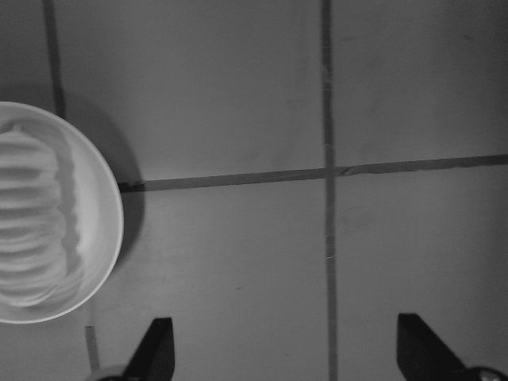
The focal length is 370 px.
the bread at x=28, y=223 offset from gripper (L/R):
left 20.5 centimeters
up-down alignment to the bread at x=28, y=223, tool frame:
up 1.7 centimeters
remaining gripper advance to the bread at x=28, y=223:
15.4 centimeters
